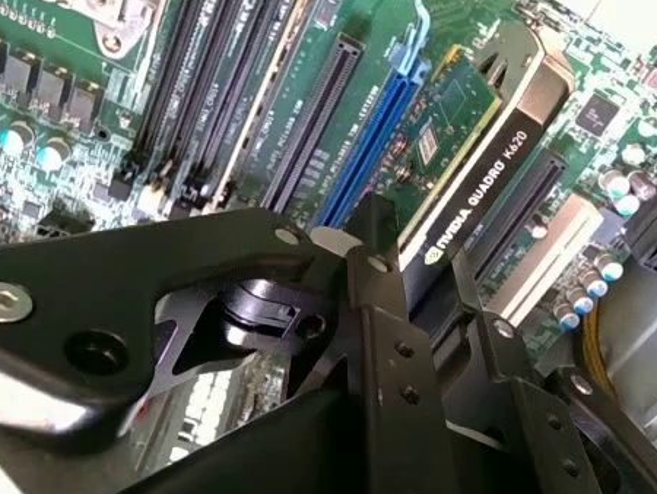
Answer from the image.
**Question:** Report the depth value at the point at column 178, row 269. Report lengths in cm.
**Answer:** 8.8 cm

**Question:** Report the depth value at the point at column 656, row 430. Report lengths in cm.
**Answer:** 18.5 cm

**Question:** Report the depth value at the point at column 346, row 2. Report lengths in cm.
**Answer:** 18.3 cm

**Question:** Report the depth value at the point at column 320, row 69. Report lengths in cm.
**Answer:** 19.3 cm

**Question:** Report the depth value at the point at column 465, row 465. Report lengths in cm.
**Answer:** 8.1 cm

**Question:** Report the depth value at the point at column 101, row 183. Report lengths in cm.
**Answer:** 21.8 cm

